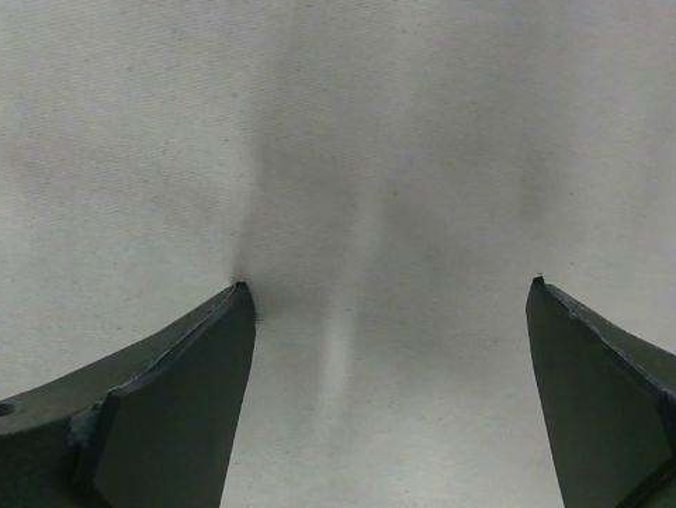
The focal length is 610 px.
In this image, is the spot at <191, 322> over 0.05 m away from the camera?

Yes.

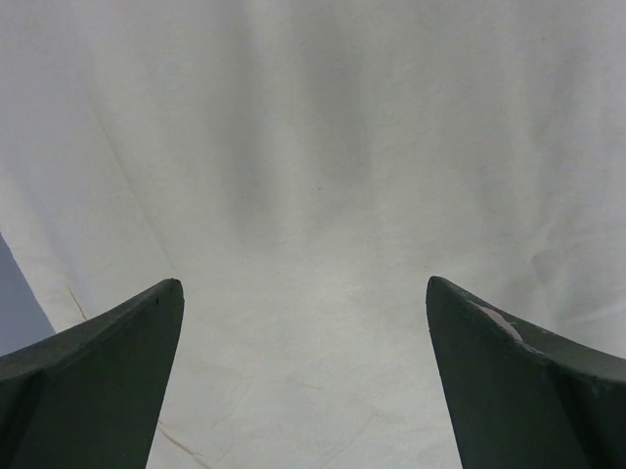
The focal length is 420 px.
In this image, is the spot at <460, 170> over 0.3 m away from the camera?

No.

